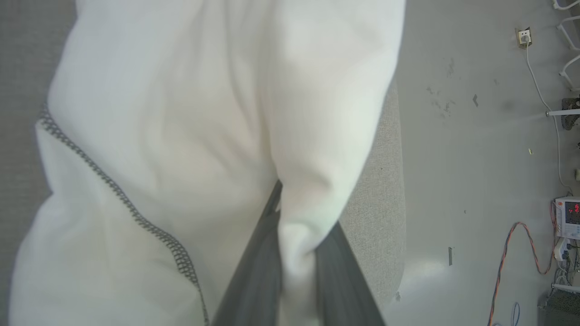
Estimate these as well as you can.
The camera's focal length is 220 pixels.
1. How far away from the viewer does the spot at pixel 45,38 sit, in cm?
Roughly 10.3 cm from the viewpoint.
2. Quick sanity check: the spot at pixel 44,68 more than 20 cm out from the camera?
Nope.
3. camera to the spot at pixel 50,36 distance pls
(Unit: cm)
That's 10.3 cm.
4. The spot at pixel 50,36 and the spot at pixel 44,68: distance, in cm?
1.7 cm or so.
